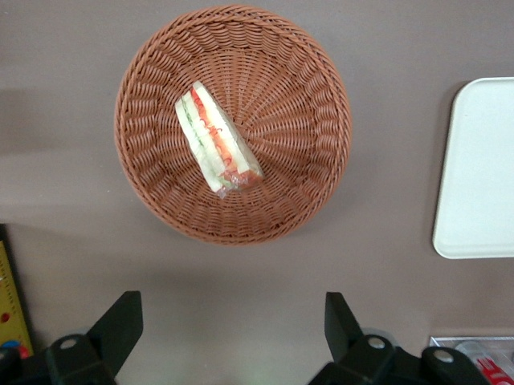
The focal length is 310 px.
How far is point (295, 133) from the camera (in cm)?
42.1
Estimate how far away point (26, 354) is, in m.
0.515
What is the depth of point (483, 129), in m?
0.433
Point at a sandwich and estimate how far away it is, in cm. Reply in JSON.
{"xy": [218, 138], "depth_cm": 34.2}
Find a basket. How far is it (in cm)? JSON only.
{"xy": [321, 176], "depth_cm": 41.0}
